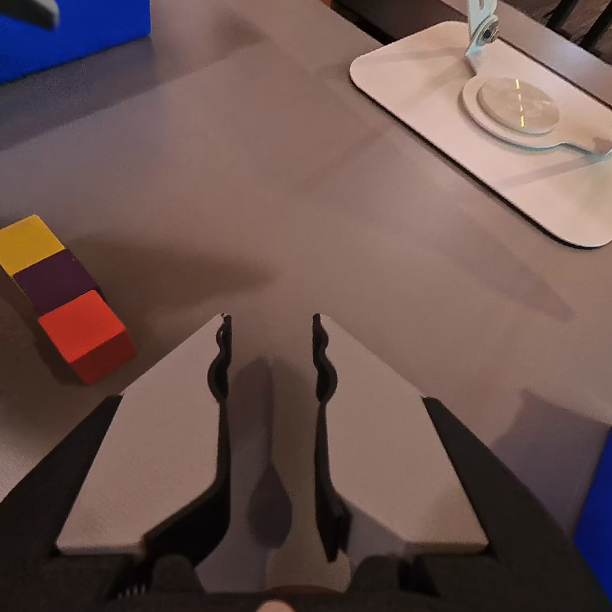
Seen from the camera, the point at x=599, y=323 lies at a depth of 9.5 inches.
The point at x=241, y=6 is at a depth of 14.2 inches.
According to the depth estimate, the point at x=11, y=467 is 5.4 inches from the camera.
